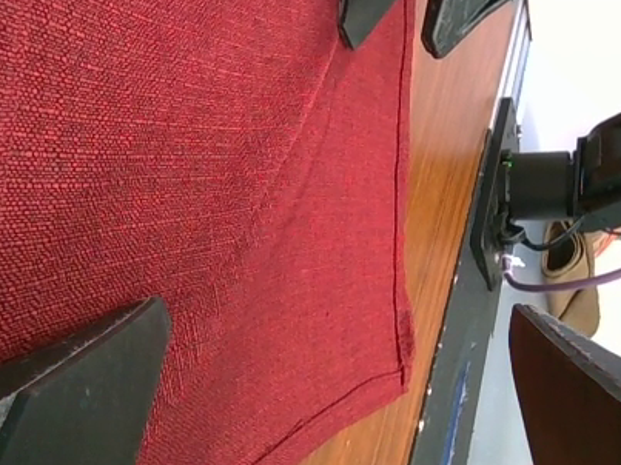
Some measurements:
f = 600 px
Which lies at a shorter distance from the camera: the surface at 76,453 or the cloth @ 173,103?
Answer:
the surface at 76,453
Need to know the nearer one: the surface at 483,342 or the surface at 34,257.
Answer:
the surface at 34,257
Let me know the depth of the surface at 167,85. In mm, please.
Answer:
164 mm
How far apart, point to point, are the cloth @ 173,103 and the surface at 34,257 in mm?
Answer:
57 mm
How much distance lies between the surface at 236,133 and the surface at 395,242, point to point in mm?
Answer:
149 mm
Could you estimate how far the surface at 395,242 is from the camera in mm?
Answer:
317 mm
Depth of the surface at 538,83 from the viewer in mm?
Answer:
786 mm
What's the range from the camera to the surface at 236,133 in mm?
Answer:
189 mm
